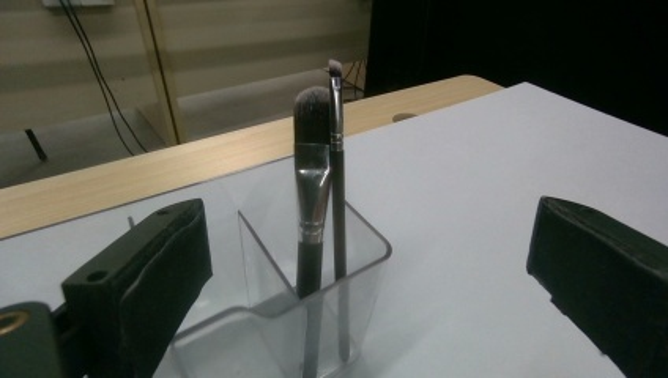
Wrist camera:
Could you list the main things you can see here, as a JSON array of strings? ["wide brush", "thin brush", "clear plastic holder", "table with a white surface", "black gripper fingers", "dark cables"]
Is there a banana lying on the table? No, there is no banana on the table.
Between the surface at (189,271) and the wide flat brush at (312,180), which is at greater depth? The wide flat brush at (312,180) is more distant.
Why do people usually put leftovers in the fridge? The cold slows the growth of germs, so the food stays safe to eat for longer.
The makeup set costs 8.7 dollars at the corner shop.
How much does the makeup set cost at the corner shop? The makeup set costs 8.7 dollars.
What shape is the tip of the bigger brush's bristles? Rounded, like a dome
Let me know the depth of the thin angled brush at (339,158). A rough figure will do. 15 centimetres, roughly.
